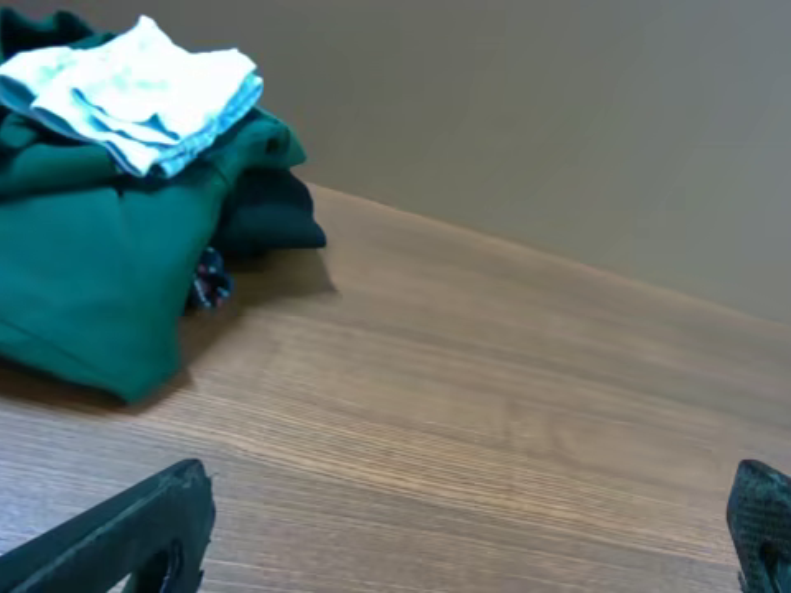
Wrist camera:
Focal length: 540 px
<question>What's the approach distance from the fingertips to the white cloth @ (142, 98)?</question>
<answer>10.7 inches.</answer>
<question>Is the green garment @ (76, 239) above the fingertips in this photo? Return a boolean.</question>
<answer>True.</answer>
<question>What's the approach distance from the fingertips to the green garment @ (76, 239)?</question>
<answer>7.8 inches.</answer>
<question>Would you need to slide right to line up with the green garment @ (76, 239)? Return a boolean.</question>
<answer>False</answer>
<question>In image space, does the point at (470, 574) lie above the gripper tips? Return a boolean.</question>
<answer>False.</answer>
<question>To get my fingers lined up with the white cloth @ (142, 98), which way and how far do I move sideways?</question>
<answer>Left by 8.0 inches.</answer>
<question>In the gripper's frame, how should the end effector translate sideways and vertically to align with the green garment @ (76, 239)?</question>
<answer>Left by 8.4 inches and down by 1.0 inches.</answer>
